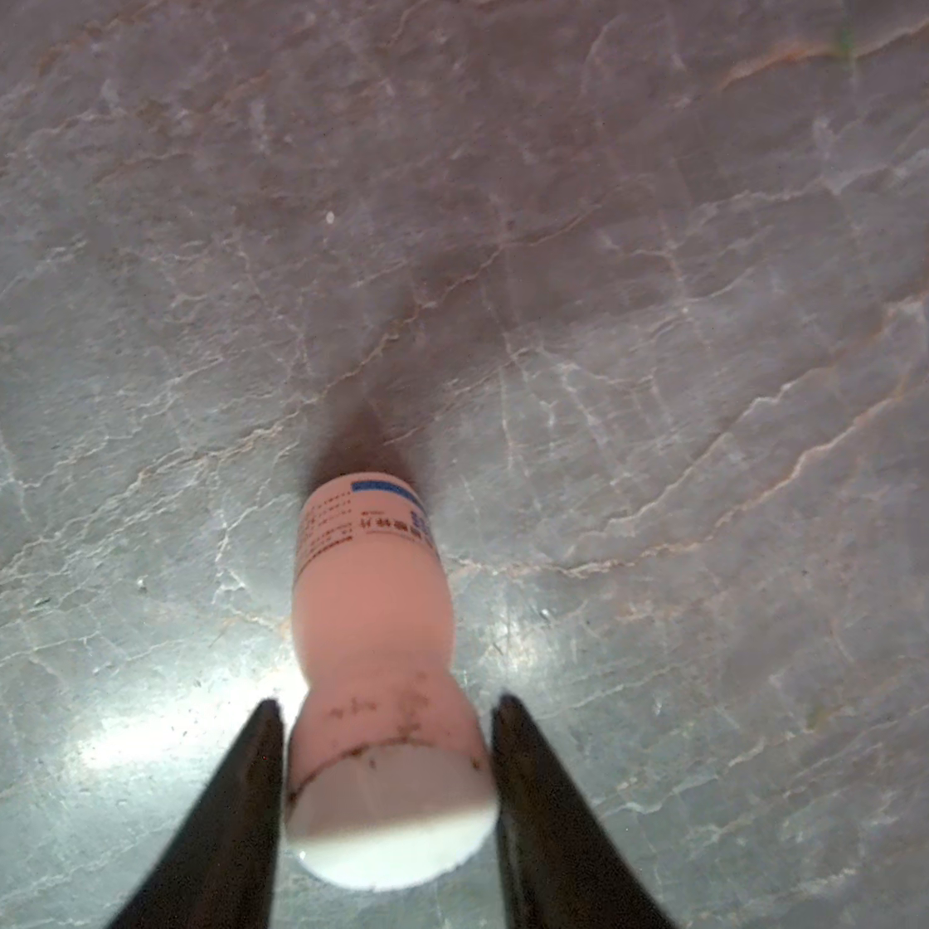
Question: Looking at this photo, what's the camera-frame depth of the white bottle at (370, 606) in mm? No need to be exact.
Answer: 101 mm

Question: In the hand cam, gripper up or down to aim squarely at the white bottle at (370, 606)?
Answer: up

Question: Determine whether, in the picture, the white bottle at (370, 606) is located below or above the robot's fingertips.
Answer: above

